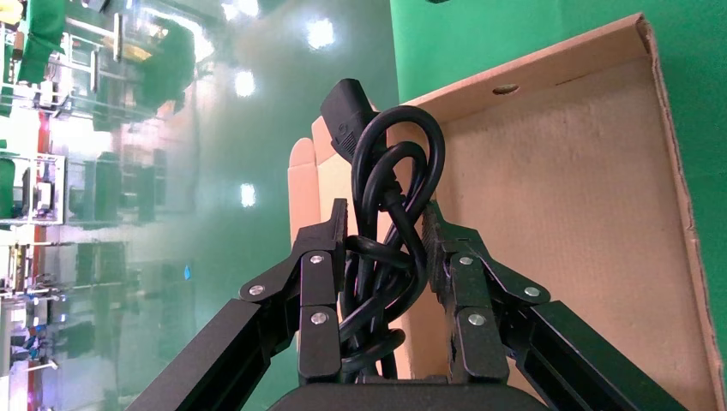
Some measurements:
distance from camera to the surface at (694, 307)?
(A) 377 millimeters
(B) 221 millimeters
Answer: (B) 221 millimeters
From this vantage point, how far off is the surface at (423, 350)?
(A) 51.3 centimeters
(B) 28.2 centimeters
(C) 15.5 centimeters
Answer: (B) 28.2 centimeters
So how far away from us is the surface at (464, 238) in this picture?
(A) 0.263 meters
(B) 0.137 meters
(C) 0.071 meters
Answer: (B) 0.137 meters
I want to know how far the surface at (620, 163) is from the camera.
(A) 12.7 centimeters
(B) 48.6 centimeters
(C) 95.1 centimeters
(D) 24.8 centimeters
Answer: (D) 24.8 centimeters
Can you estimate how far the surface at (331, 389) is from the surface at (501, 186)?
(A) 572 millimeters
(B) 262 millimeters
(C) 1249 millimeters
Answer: (B) 262 millimeters
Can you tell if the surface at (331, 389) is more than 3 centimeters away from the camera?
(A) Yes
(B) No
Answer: (A) Yes
